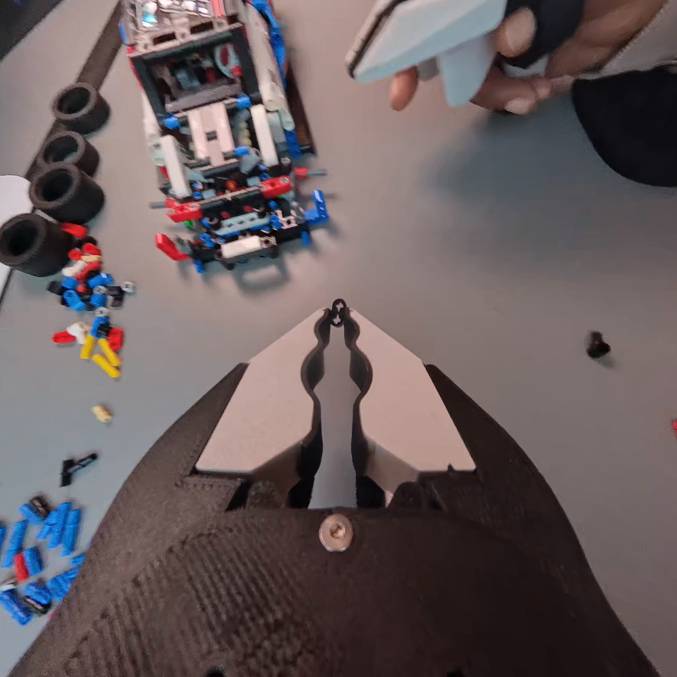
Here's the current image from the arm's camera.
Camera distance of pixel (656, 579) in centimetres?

14.4 centimetres

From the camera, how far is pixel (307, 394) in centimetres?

8.4 centimetres

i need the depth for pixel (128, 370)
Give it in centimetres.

19.7 centimetres

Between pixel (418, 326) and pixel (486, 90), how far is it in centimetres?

15.8 centimetres

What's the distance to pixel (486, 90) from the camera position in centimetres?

18.3 centimetres

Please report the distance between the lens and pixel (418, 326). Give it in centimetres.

18.7 centimetres

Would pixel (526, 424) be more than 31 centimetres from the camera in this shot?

No

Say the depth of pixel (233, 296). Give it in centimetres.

20.5 centimetres

